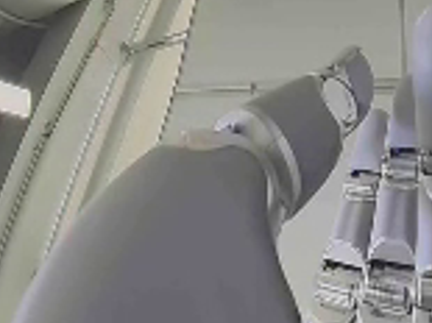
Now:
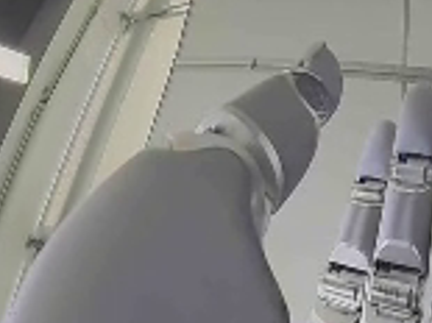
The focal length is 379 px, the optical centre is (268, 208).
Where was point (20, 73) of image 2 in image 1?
[23, 108]
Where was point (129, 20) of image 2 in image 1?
[129, 51]
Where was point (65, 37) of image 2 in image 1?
[66, 72]
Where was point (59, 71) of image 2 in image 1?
[62, 103]
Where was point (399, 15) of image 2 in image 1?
[396, 29]
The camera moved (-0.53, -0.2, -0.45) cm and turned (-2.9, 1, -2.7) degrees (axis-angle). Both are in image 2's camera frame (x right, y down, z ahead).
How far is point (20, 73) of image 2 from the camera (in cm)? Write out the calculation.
In image 1: (23, 108)
Lens distortion: too large to triangulate
Depth by eye: about 114.8 cm
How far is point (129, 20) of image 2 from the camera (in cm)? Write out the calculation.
In image 1: (129, 51)
Lens distortion: too large to triangulate
Depth by eye: about 183.7 cm
